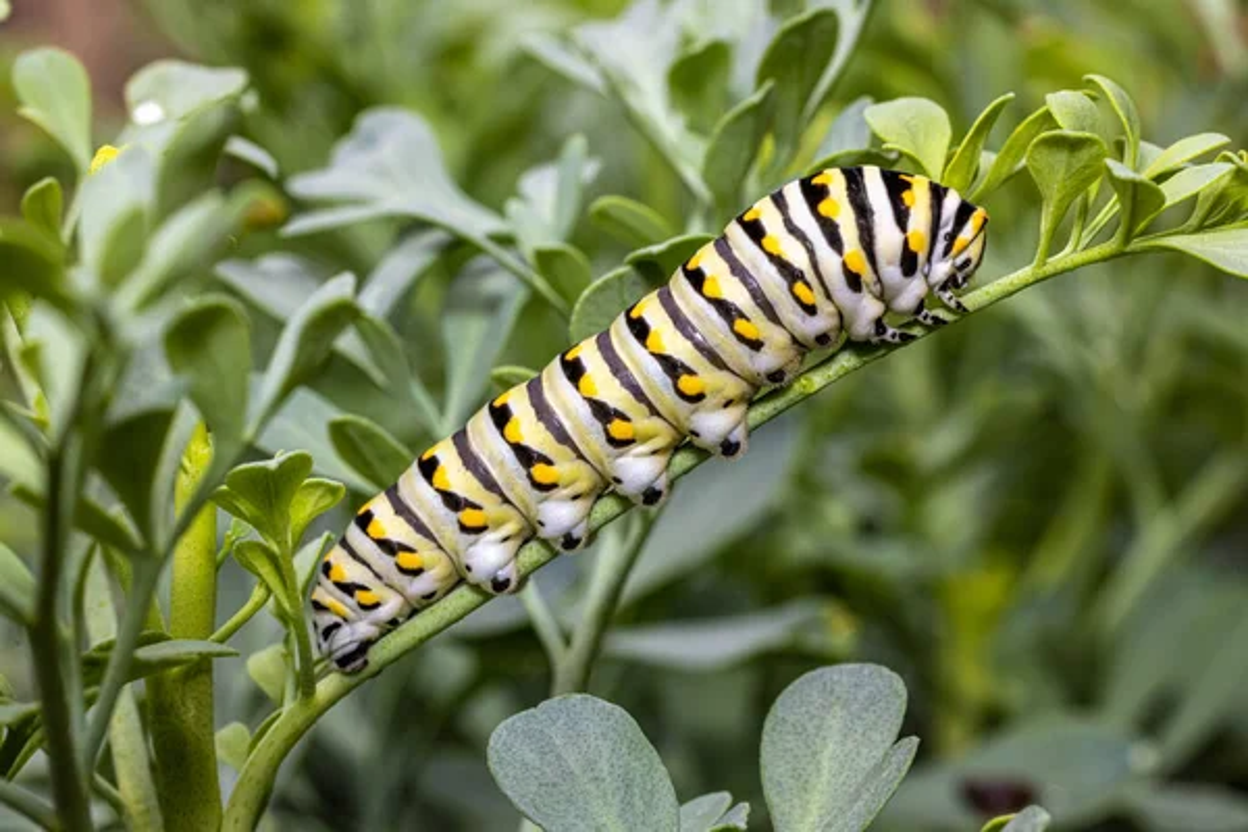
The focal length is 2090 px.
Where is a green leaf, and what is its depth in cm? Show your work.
Location: (387, 179)
Opposite edges: (292, 177), (502, 221)
Size in pixels = √((502 - 292)² + (221 - 177)²) = 215 px
Actual size ≈ 1.6 cm
Depth = focal length · actual size / size in pixels = 2090 · 1.6 / 215 = 15.6 cm
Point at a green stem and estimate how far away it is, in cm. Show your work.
Location: (600, 606)
Opposite edges: (556, 695), (641, 514)
Size in pixels = √((641 - 556)² + (695 - 514)²) = 200 px
Actual size ≈ 1.3 cm
Depth = focal length · actual size / size in pixels = 2090 · 1.3 / 200 = 13.6 cm
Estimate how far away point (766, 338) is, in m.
0.135
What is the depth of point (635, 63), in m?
0.154
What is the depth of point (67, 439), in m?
0.094
